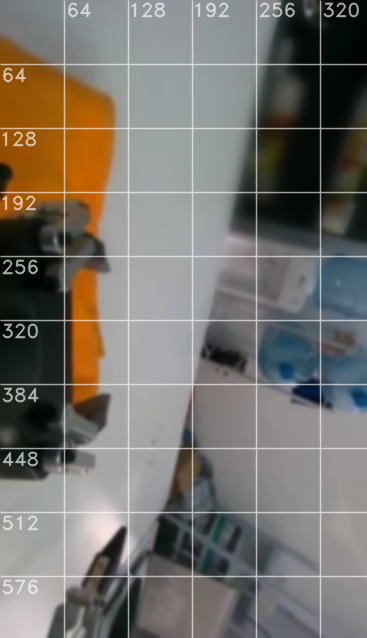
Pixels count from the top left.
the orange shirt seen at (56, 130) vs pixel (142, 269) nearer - the orange shirt seen at (56, 130)
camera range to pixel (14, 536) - 0.37 m
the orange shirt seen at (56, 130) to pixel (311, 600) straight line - 3.22 m
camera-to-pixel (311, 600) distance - 2.37 m
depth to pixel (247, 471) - 2.36 m
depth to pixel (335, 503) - 2.08 m
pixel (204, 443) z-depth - 2.48 m
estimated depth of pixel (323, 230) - 1.50 m
